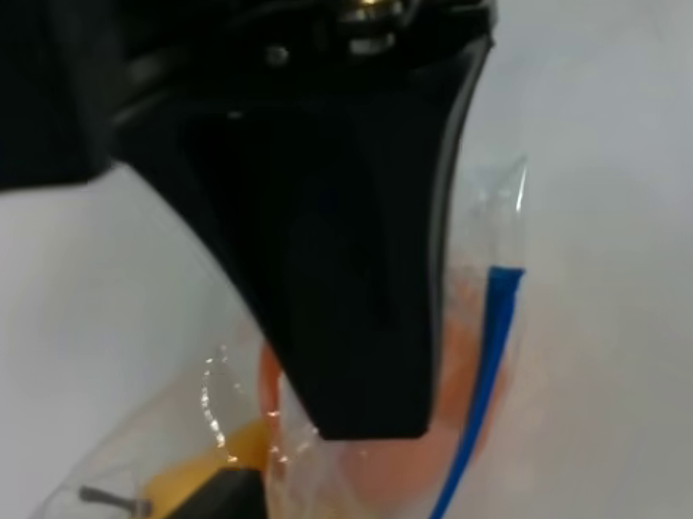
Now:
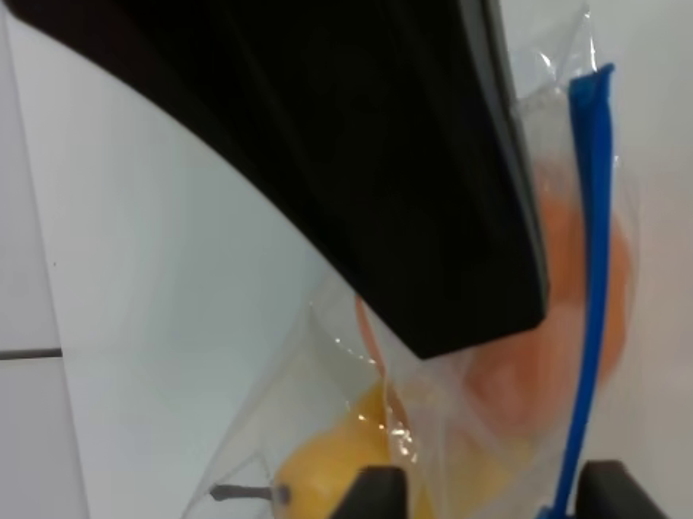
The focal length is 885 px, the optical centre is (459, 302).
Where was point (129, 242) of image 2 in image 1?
[23, 224]
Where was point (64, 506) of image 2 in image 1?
out of view
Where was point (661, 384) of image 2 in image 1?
[498, 487]
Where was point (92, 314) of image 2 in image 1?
out of view
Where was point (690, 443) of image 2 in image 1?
out of view
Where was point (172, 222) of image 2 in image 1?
[74, 217]
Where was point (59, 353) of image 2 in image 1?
out of view
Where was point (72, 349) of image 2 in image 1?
out of view
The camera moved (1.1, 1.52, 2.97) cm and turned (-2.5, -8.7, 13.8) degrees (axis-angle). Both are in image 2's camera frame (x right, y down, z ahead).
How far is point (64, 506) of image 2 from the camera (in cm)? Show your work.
Same point in image 1: out of view, so can't triangulate
Estimated depth ≈ 45.9 cm
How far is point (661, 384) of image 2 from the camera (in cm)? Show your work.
Same point in image 1: (498, 487)
Lens distortion: small
With the camera's turn undone = (498, 487) rotated by (2.5, 8.7, -13.8) degrees = (672, 420)
Shift in y = 420 − 384 = 36 px
Pixels from centre = 420 − 302 = 118 px
Depth = (focal length × move down − pixels from centre × move ahead) / shift = (885 × 1.52 − 118 × 2.97) / 36 = (1345.2 − 350.46) / 36 = 994.74 / 36 = 27.6 cm
